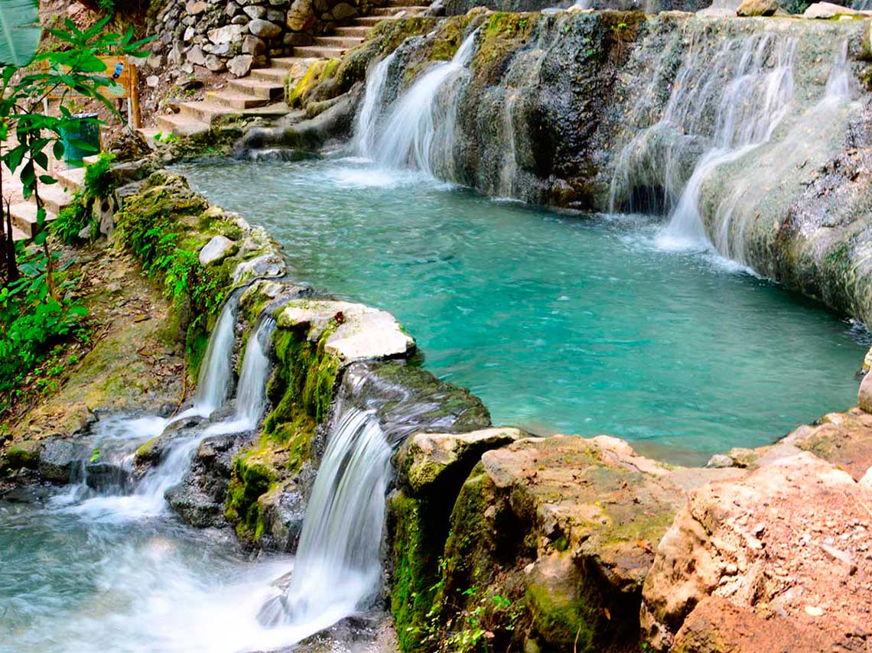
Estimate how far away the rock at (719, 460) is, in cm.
373.8
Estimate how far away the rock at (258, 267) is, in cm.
694.5
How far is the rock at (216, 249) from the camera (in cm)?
753.5
